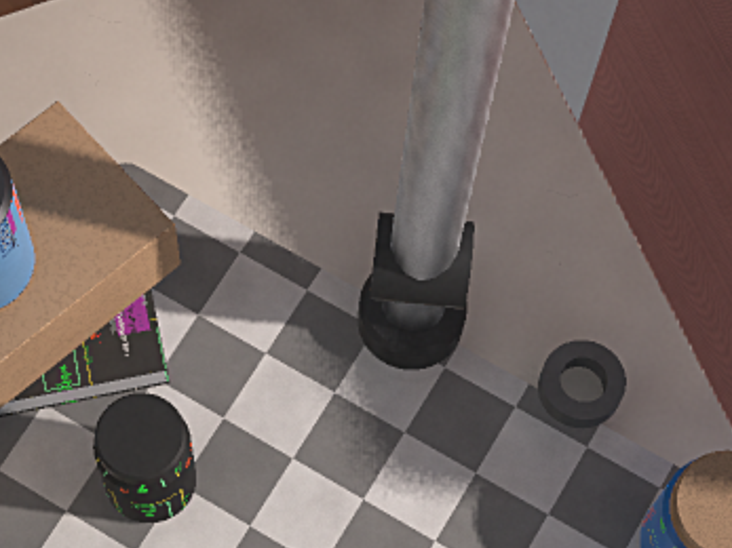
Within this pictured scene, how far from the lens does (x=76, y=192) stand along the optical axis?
117.4cm

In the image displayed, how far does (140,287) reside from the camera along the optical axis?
47.51 inches

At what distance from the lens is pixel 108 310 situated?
1196mm

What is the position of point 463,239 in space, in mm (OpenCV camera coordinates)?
(60, -22, 1128)

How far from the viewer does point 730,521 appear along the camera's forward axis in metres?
1.100

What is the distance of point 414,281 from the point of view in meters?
1.127

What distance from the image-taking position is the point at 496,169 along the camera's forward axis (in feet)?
4.273

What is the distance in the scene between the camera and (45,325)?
1.137m

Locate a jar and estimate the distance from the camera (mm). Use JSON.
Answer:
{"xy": [716, 525], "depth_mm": 1099}

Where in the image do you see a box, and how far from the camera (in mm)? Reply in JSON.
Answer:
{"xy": [7, 348], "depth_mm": 1129}

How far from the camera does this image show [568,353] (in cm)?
122.6
